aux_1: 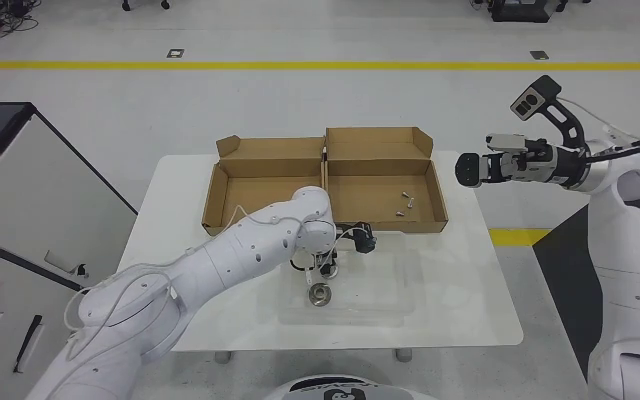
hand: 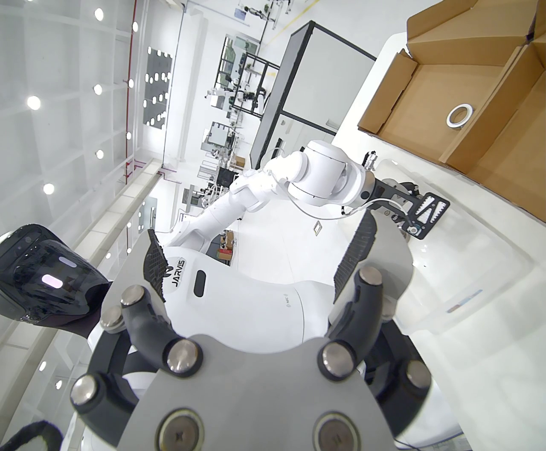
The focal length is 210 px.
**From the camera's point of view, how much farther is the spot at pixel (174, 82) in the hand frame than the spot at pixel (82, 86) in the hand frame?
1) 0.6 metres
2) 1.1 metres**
2

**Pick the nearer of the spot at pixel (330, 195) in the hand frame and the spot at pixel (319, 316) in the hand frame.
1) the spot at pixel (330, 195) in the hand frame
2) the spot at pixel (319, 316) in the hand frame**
1

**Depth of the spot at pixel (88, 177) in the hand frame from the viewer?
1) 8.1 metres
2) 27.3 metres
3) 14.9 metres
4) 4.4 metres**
4

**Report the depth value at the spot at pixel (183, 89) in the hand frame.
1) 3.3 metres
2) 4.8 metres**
2

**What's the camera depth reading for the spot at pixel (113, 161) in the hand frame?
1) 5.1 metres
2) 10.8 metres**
1

